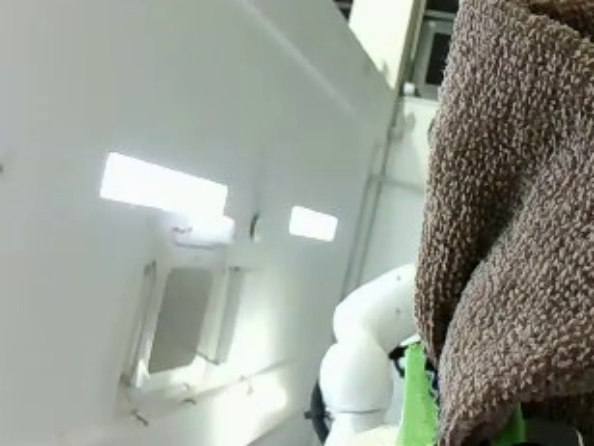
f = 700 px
The spot at 334,120 appears at a camera distance of 4.9 m.
From the camera's viewpoint, the closer of the spot at 12,284 and the spot at 172,47 is the spot at 12,284.
The distance from the camera to the spot at 378,39 is 6.3 m.
The range from the camera to the spot at 240,116 is 3.5 m.
The range from the camera to the spot at 159,269 is 3.0 m.
From where the picture was taken, the spot at 168,66 is about 2.9 m away.
